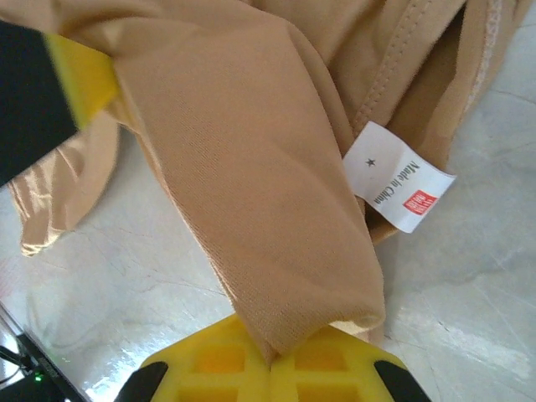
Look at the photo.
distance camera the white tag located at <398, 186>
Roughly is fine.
10 cm.
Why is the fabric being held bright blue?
It isn't blue; it's tan.
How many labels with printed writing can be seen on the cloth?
One
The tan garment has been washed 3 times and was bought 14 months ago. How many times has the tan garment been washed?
3 times
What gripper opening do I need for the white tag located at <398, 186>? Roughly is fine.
2 cm.
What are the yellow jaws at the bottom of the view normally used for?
Gripping and holding things
